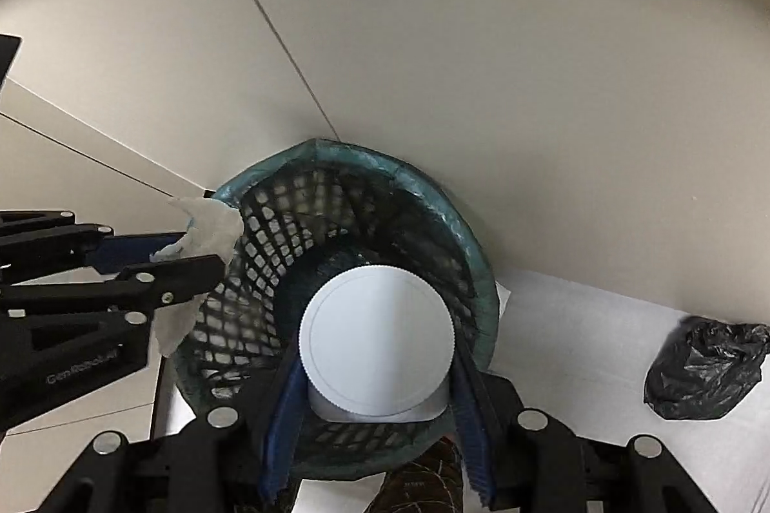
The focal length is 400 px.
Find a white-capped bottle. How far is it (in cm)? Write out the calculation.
Position in the image: (376, 339)
Opposite edges: (376, 264), (376, 423)
Size in pixels = 423 − 264 = 159 px
Actual size ≈ 3.9 cm
Distance from the camera = focal length × actual size ÷ size in pixels = 400 × 3.9 ÷ 159 = 9.8 cm
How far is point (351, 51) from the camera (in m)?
0.183
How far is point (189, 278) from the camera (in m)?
0.154
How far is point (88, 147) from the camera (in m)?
0.467
